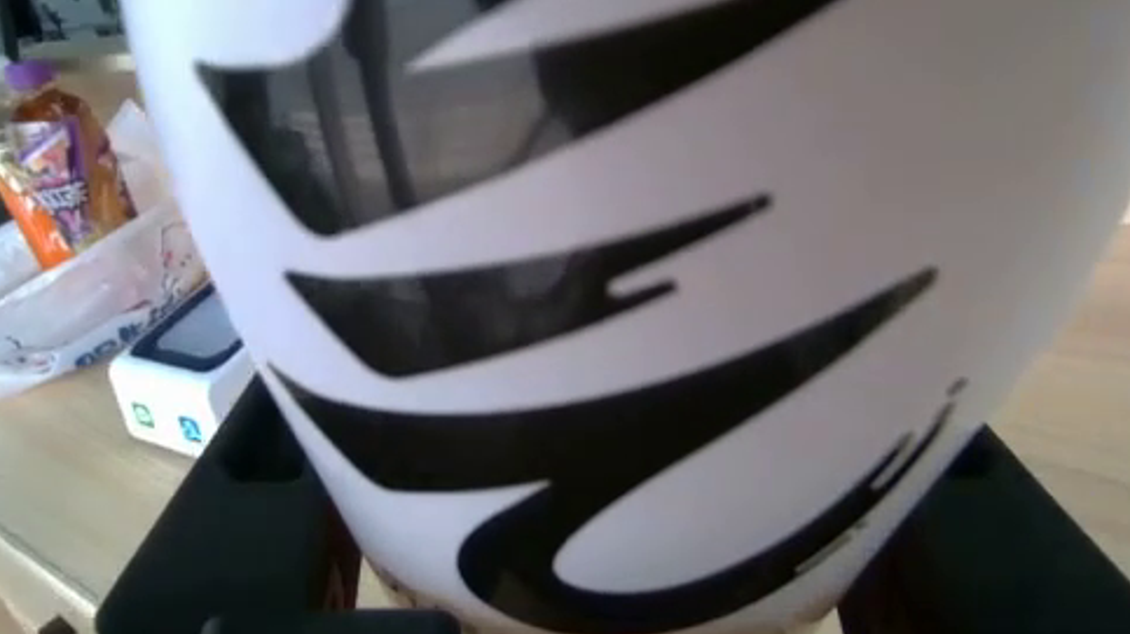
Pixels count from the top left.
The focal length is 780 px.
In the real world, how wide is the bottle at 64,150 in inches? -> I'd say 2.6 in.
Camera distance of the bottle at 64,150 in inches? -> Depth: 23.1 in.
